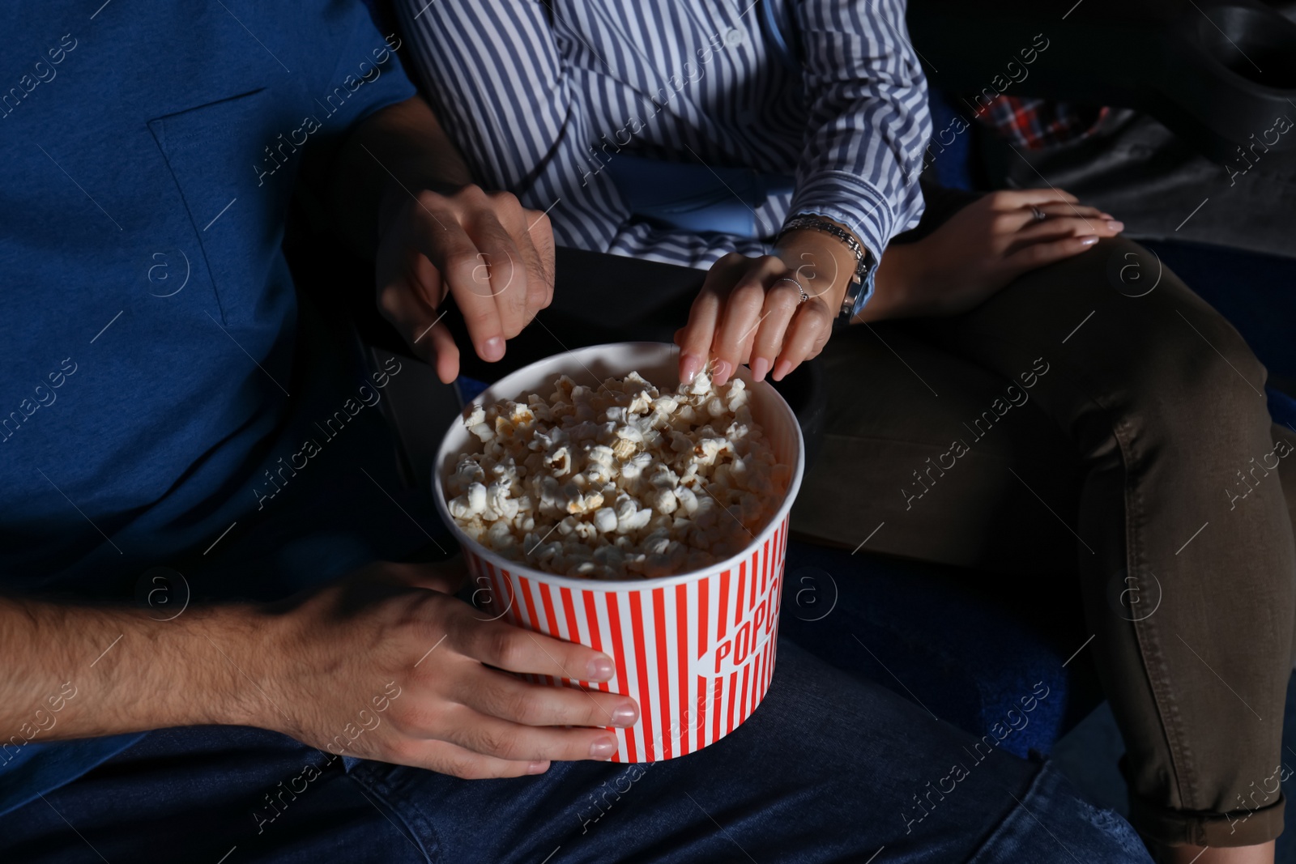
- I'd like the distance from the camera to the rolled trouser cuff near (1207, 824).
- 73.3 cm
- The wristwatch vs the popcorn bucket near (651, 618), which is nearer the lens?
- The popcorn bucket
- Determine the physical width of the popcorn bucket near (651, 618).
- 20.3 cm
